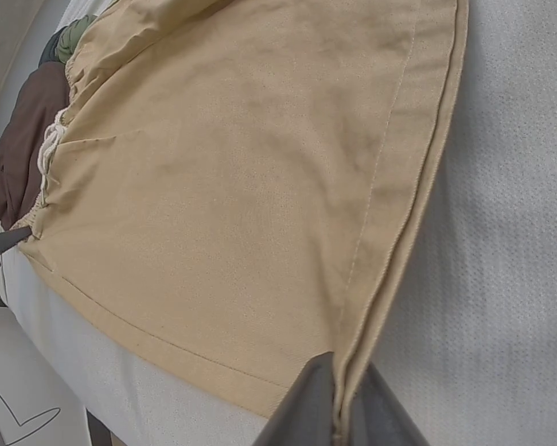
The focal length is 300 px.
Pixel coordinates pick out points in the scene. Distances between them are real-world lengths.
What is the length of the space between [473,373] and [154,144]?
0.235 metres

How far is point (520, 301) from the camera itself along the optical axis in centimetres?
8.5

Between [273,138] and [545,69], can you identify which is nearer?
[545,69]

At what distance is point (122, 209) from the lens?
0.223 metres

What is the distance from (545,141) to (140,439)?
1.091 ft

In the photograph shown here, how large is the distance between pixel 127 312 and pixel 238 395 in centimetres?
10.7

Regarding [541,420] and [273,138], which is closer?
[541,420]

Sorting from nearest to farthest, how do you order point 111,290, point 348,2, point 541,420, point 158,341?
point 541,420 → point 348,2 → point 158,341 → point 111,290

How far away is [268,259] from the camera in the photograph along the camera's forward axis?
0.141 metres

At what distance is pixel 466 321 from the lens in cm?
9.7

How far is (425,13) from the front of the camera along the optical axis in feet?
0.355

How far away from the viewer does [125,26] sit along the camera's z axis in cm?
23.4

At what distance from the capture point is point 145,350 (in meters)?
0.191

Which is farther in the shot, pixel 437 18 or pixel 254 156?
pixel 254 156

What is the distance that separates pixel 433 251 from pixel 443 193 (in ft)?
0.079

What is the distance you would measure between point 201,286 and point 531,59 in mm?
197

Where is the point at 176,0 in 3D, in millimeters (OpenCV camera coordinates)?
(-88, -171, 197)

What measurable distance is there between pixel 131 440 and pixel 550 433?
0.296m

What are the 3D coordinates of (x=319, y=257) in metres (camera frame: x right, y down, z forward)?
(0.017, 0.015, 0.125)

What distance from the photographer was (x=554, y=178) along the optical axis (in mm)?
81

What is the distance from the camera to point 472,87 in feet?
0.334

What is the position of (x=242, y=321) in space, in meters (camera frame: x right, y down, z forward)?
(-0.018, 0.048, 0.145)

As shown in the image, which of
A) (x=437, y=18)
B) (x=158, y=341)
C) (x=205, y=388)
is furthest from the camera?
(x=158, y=341)
